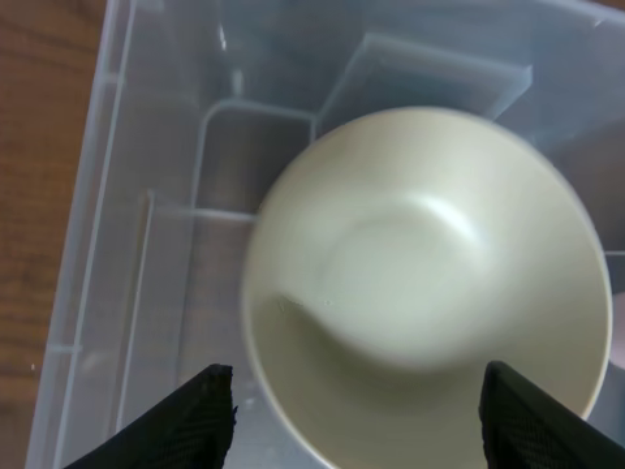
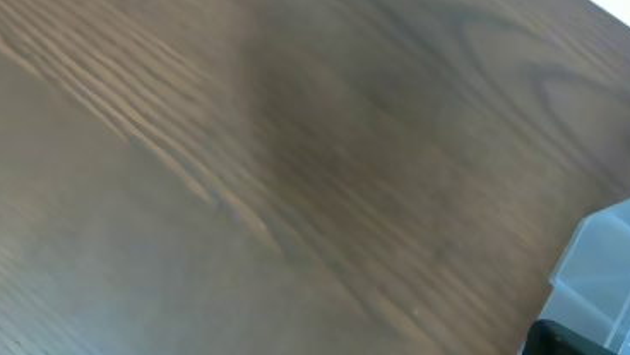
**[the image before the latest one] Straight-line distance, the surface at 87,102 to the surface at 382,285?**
Roughly 0.204 m.

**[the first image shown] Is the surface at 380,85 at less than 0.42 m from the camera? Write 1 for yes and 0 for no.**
1

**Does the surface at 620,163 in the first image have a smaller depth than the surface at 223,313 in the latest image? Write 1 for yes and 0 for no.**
1

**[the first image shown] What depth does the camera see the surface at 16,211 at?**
Roughly 0.246 m.

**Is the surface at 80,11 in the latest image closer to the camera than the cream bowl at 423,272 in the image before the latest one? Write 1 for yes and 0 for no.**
0

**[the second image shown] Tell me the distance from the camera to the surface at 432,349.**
Roughly 0.415 m.

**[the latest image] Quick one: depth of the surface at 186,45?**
Roughly 0.422 m.

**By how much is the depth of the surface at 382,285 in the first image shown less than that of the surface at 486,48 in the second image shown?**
0.249 m.

